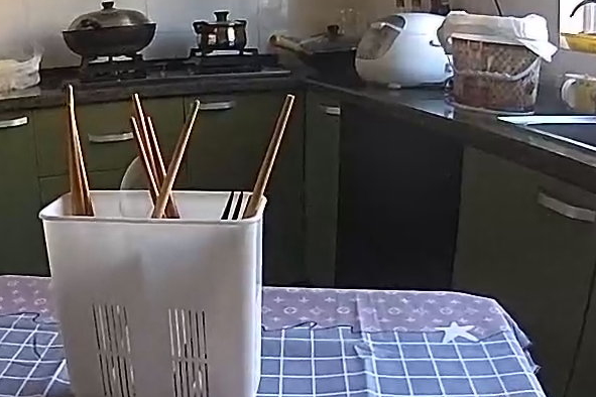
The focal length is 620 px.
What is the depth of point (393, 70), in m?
1.60
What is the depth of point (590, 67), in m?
1.33
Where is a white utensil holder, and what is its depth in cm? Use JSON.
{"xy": [157, 303], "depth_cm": 40.0}
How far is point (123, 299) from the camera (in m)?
0.40
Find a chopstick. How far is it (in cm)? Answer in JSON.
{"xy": [163, 194], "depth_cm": 42.9}
